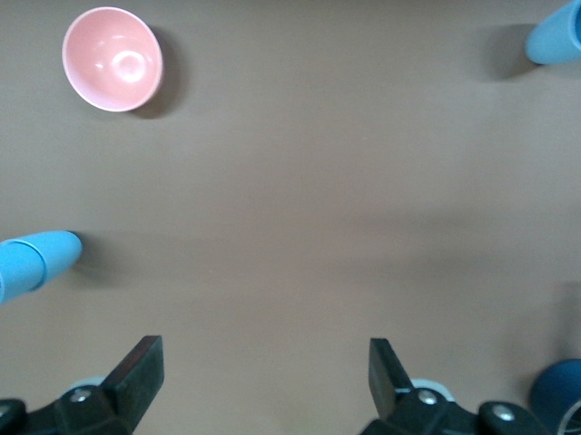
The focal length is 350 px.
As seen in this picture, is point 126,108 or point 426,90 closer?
point 126,108

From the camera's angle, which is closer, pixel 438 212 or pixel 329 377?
pixel 438 212

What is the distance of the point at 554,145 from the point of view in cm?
55.4

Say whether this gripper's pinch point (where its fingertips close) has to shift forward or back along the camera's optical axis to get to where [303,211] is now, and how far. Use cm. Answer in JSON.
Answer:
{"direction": "forward", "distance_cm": 41.5}

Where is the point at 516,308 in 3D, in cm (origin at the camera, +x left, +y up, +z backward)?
(-39.3, -15.8, -61.3)

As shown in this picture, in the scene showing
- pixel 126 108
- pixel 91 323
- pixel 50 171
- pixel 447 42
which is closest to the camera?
pixel 126 108

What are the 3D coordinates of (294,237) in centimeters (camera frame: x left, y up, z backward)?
(-0.3, -3.2, -58.8)

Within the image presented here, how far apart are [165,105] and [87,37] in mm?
133

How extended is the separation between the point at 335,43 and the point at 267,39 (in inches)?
4.03

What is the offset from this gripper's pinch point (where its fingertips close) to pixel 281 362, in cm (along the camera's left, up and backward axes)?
(0.9, -20.1, -47.4)

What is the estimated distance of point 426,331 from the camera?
623 millimetres

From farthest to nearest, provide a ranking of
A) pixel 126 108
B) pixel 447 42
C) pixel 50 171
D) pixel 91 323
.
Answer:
pixel 91 323 > pixel 50 171 > pixel 447 42 > pixel 126 108

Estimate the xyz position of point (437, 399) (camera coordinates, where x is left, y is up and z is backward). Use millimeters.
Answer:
(-42, -53, -102)

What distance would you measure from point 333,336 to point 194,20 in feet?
1.846

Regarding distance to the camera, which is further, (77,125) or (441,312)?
(441,312)

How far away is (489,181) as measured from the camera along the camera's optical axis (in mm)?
567

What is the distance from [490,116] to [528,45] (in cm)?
11.0

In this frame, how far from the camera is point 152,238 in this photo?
589 mm

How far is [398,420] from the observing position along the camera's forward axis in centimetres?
9.4

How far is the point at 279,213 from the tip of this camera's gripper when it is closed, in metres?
0.421

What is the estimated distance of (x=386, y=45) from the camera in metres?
0.525

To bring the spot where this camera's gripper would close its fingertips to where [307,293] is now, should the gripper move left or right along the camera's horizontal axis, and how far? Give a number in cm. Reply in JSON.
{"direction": "right", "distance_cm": 3.6}

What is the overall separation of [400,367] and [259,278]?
0.492m

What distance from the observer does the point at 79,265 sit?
601 millimetres

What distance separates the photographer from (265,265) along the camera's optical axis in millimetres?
598

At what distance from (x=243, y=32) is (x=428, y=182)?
369 millimetres

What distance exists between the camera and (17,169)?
566 millimetres
